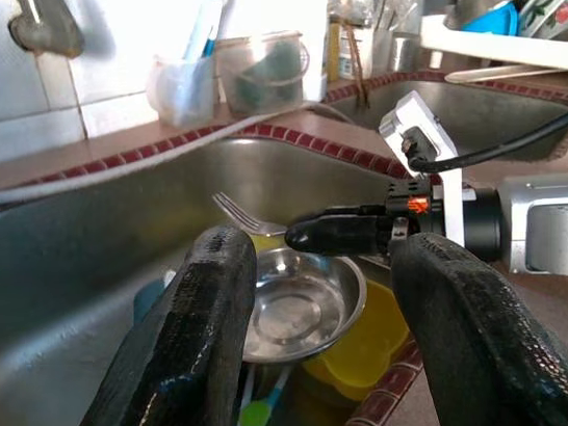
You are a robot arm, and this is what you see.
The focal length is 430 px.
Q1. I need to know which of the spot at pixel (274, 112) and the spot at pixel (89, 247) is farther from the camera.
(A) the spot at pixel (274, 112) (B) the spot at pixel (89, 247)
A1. A

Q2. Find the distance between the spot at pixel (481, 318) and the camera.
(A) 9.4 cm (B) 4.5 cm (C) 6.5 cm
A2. C

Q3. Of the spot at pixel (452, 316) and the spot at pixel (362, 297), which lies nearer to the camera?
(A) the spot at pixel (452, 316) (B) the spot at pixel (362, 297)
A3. A

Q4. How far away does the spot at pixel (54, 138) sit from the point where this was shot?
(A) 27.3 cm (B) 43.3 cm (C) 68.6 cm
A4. B

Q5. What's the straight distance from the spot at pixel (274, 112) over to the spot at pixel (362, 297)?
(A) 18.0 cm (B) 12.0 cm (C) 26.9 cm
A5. C

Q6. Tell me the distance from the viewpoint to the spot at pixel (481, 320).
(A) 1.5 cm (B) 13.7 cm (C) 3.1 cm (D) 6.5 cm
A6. D

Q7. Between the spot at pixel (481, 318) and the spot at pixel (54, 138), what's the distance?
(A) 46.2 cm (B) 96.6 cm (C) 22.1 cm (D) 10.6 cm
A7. A

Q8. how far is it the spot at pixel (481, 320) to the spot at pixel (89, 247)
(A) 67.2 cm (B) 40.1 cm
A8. B

